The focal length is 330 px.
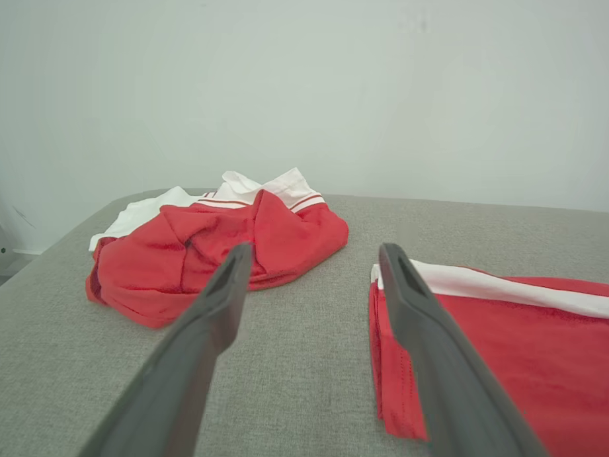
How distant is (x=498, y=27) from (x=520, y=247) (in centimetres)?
37.3

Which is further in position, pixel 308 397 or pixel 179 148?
pixel 179 148

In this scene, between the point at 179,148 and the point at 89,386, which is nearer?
the point at 89,386

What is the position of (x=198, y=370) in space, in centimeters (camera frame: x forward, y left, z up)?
(6.7, 2.2, -2.9)

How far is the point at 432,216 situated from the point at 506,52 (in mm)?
332

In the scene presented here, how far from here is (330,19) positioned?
0.495 metres

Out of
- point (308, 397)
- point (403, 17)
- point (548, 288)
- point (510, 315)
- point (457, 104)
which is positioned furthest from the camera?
point (457, 104)

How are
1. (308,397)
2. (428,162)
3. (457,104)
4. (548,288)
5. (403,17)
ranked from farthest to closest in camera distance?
1. (428,162)
2. (457,104)
3. (403,17)
4. (548,288)
5. (308,397)

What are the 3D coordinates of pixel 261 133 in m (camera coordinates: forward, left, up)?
(0.587, 0.078, 0.173)

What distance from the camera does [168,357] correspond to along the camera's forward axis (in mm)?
65

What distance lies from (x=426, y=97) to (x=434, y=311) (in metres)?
0.552

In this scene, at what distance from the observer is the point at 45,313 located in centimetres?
25.8

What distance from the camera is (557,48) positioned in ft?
1.604

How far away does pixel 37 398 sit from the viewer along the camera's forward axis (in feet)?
0.649

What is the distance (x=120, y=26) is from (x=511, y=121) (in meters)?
0.682

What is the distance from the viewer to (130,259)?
241mm

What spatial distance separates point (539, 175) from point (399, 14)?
1.286 feet

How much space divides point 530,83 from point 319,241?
0.497 metres

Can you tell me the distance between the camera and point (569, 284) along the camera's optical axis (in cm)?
26.7

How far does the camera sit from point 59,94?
0.574 meters

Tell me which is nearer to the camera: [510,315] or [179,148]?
[510,315]

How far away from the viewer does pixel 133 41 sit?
1.723ft

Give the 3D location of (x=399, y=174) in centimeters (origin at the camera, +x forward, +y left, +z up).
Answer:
(60.8, -17.9, 10.2)
